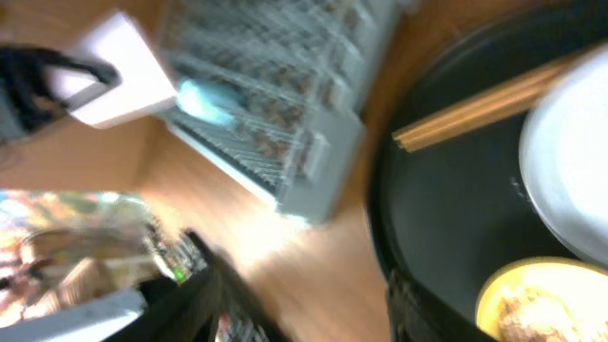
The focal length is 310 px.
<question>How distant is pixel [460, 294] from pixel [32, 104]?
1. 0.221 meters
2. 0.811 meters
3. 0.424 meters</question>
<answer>3</answer>
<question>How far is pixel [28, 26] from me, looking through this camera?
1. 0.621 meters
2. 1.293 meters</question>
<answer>1</answer>
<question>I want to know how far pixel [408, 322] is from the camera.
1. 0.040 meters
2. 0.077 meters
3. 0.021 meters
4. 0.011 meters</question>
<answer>2</answer>
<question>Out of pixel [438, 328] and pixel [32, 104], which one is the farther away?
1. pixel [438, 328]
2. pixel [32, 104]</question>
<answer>2</answer>
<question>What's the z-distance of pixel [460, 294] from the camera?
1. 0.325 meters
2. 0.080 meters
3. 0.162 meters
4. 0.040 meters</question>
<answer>1</answer>
